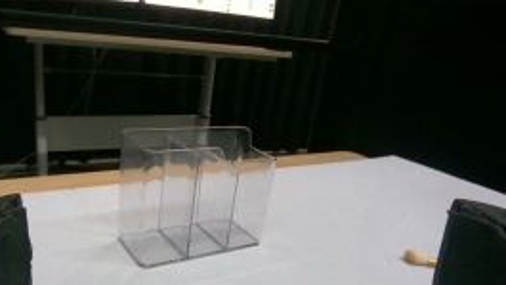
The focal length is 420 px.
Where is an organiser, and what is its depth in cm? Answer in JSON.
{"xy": [197, 176], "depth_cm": 33.4}
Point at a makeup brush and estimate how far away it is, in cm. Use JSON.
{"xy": [413, 257], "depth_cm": 40.1}
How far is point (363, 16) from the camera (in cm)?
149.4
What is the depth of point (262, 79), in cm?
259.2
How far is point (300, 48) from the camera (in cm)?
142.2
